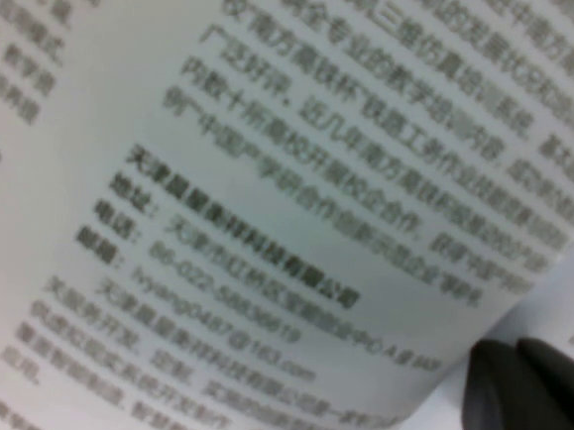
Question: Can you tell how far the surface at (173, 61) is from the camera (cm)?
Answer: 7.3

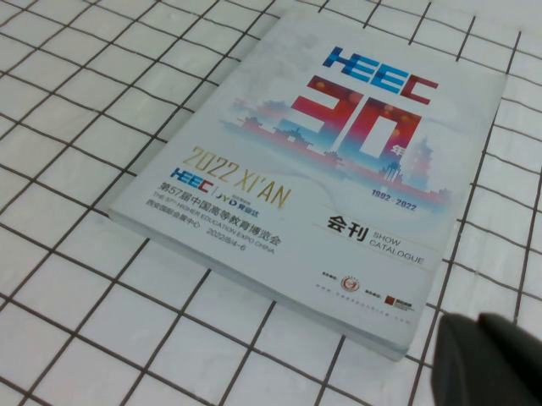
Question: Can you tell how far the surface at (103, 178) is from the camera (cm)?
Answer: 38.8

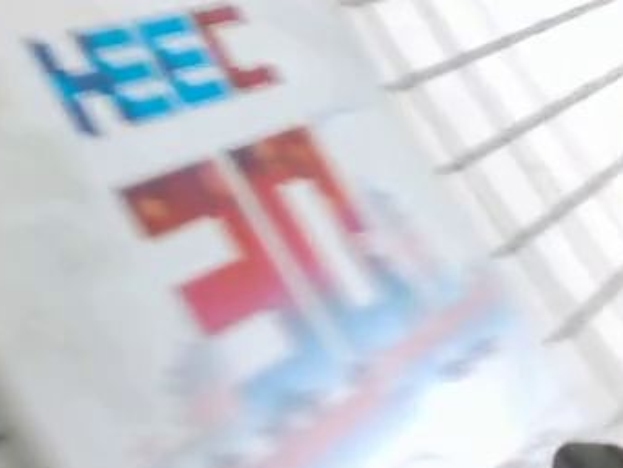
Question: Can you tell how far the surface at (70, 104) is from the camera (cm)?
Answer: 36.7

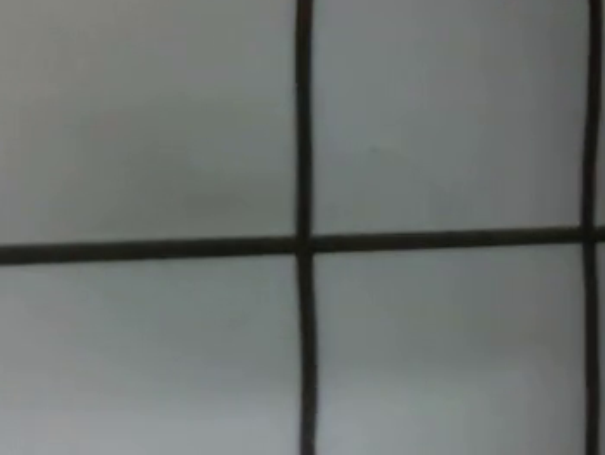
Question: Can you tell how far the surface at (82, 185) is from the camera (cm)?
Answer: 19.2

